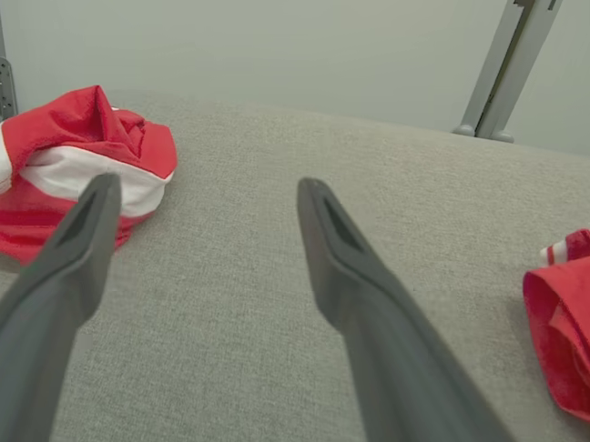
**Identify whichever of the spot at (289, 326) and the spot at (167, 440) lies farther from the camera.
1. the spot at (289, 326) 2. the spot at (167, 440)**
1

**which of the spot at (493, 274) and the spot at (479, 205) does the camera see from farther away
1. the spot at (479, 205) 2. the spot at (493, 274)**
1

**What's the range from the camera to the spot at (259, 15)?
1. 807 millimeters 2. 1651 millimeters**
1

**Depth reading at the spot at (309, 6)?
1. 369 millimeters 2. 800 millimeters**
2

